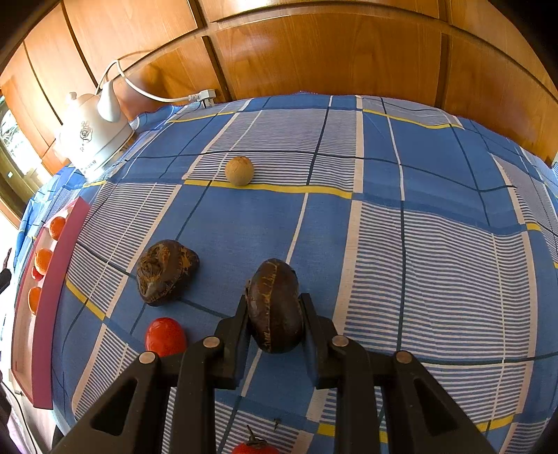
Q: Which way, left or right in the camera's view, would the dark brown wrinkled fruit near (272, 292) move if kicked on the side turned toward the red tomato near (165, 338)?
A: Right
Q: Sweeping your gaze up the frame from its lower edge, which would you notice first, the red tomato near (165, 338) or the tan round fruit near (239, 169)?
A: The red tomato
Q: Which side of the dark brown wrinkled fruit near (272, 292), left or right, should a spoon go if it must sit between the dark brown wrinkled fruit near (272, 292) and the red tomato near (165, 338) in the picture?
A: Left
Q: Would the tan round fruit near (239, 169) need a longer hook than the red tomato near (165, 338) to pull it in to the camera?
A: Yes
